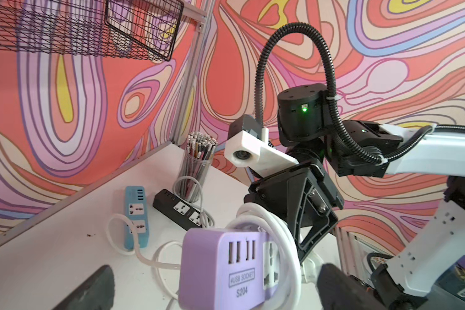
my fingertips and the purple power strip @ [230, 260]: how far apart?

Close to 4.6 cm.

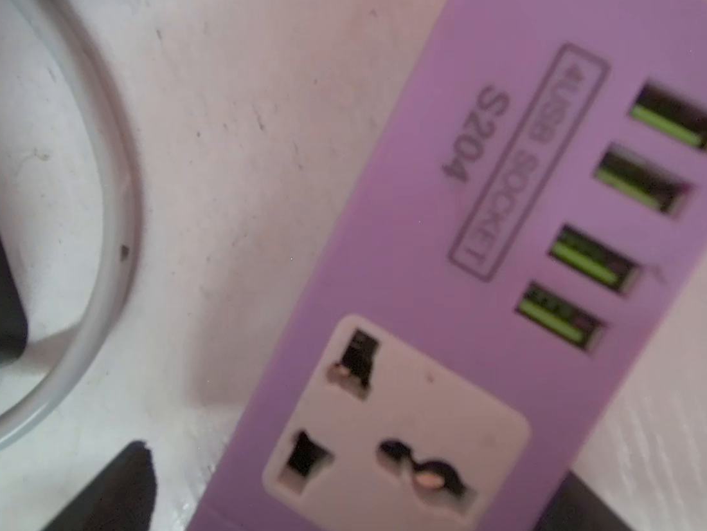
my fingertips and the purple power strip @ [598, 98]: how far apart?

Close to 8.4 cm.

